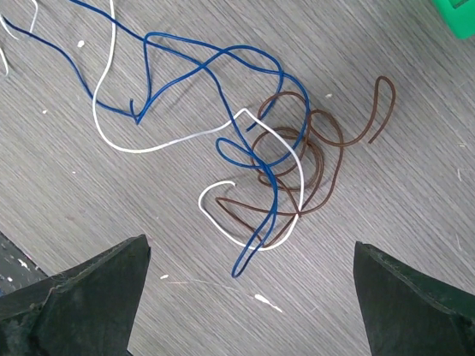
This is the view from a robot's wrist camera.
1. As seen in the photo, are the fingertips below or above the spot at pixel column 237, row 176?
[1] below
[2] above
[1]
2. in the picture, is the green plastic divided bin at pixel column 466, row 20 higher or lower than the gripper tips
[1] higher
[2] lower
[1]
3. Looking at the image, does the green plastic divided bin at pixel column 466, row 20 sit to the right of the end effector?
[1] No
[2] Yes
[2]
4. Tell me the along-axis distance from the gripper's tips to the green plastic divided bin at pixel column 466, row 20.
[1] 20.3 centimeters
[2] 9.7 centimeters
[2]
